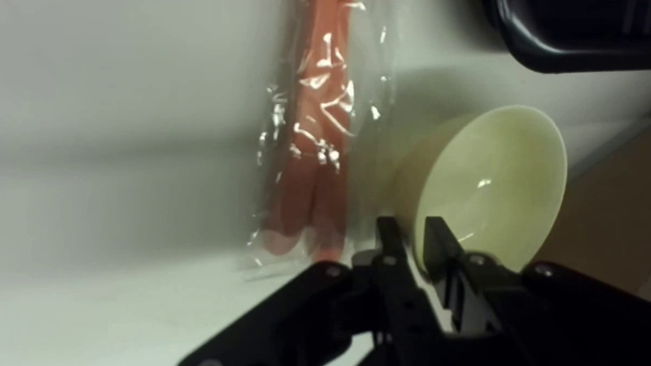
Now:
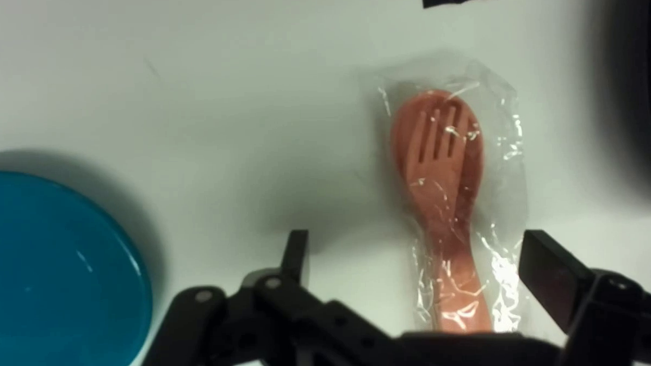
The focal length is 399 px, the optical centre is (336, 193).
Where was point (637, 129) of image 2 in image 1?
out of view
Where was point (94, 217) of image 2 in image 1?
out of view
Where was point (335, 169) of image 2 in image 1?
out of view
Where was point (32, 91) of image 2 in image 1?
out of view
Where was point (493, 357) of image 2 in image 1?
on the gripper
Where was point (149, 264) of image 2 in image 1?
out of view
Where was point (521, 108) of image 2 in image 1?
out of view
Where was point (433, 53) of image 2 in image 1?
out of view
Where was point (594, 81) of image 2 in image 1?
out of view
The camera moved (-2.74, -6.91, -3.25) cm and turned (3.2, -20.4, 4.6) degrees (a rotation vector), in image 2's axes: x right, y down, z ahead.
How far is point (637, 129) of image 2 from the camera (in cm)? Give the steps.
In image 1: out of view, so can't triangulate
Depth ≈ 17.6 cm
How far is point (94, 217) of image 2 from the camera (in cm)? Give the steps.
In image 1: out of view, so can't triangulate
Depth ≈ 15.0 cm
